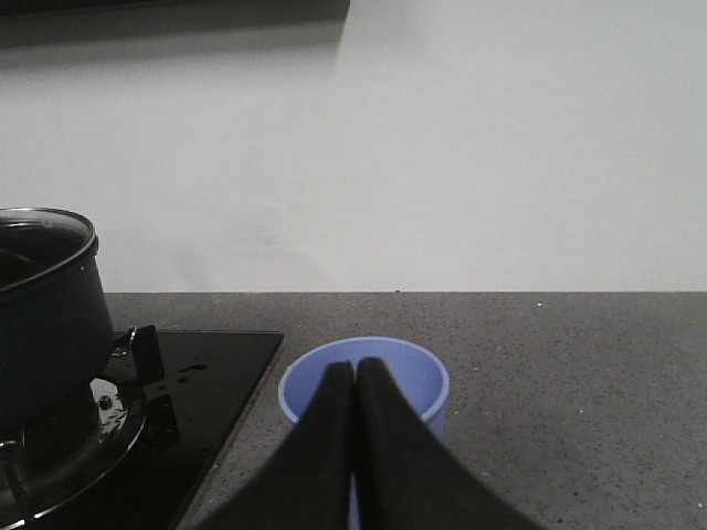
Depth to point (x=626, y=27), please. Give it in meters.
Around 0.489 m.
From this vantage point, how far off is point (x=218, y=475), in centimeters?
35.8 cm.
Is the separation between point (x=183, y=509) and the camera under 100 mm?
No.
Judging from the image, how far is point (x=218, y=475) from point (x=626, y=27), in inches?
Straight line: 19.7 in.
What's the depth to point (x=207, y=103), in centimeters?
Roughly 56.0 cm from the viewpoint.
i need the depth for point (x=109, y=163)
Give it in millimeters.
The camera is 596 mm from point (x=109, y=163).
